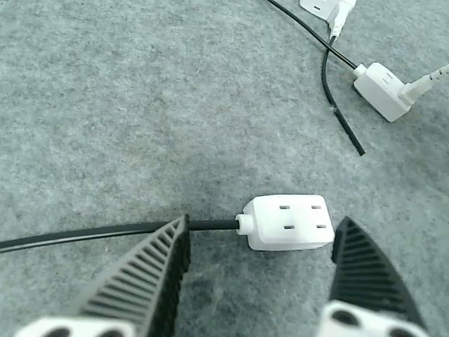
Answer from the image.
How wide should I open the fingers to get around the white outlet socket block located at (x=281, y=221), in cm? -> about 3.1 cm
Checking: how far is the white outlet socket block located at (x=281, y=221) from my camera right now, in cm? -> about 17.7 cm
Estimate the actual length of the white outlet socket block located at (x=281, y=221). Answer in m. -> about 0.055 m
